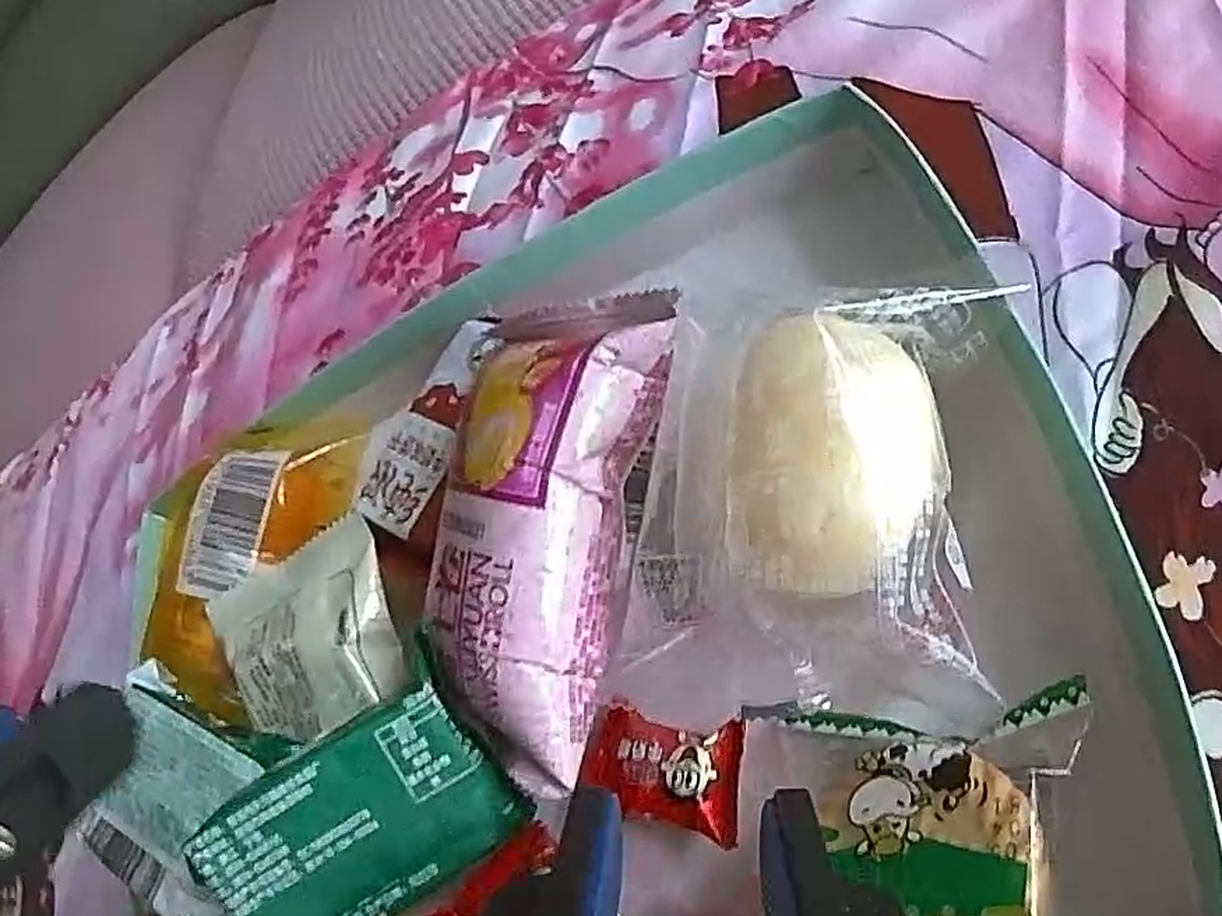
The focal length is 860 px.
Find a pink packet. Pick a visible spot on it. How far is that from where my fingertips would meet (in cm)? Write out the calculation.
Where the fingertips would meet: pixel (684, 824), depth ≈ 12.9 cm
Pink packet: pixel (525, 581), depth ≈ 16.8 cm
Forward = object depth - fingertip depth = 16.8 - 12.9 = 3.9 cm
Right of the fingertips ≈ -3.1 cm
Down from the fingertips ≈ -3.8 cm
Distance = sqrt(forward^2 + right^2 + down^2) = sqrt(3.9^2 + (-3.1)^2 + (-3.8)^2) = 6.3 cm
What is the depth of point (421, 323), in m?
0.244
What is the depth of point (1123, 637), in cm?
14.1
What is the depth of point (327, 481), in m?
0.244
